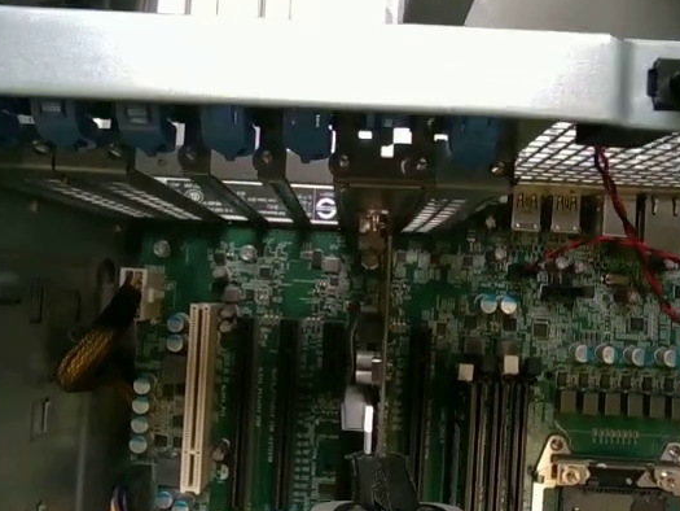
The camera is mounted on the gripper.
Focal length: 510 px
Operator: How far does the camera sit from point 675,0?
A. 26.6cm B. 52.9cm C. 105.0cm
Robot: A. 26.6cm
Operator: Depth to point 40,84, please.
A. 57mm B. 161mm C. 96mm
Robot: C. 96mm
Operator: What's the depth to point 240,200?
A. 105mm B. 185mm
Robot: B. 185mm
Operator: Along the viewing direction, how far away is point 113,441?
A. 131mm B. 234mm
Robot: B. 234mm
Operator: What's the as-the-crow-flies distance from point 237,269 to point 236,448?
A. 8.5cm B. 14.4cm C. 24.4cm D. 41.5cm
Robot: A. 8.5cm
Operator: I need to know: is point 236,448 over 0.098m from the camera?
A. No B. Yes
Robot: B. Yes
